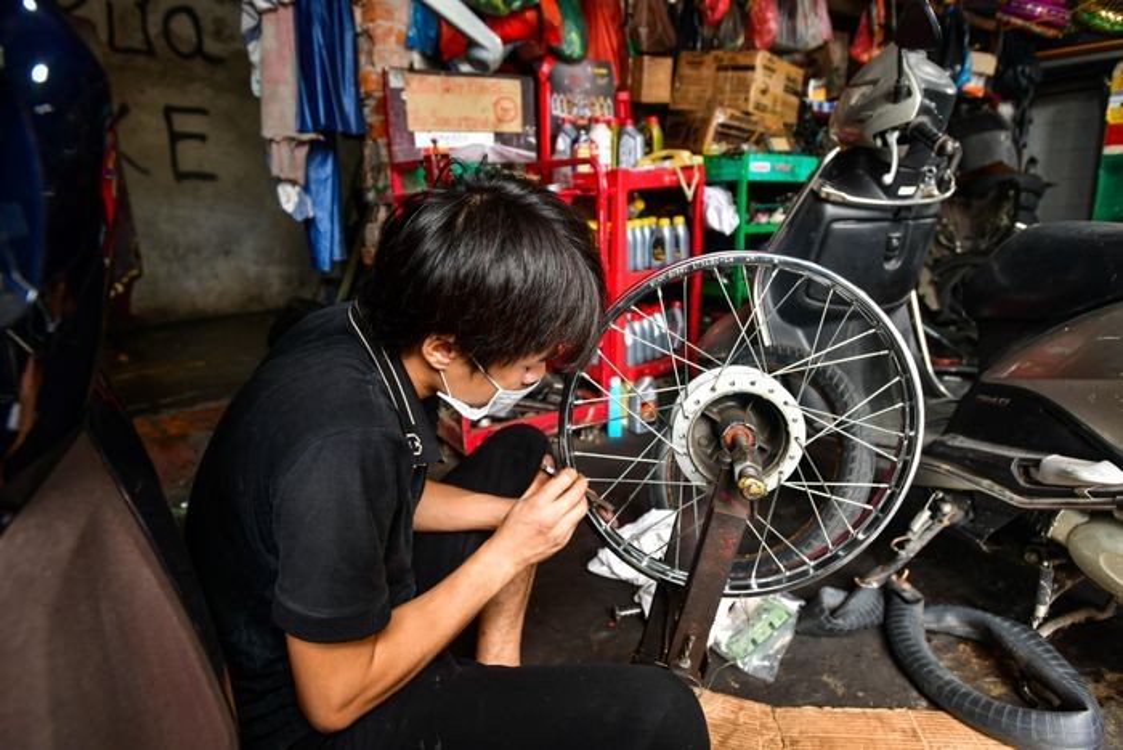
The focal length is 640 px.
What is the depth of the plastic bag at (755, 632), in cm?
166.6
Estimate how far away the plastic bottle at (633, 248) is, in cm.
311.5
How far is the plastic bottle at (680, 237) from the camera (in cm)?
333.1
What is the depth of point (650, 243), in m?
3.183
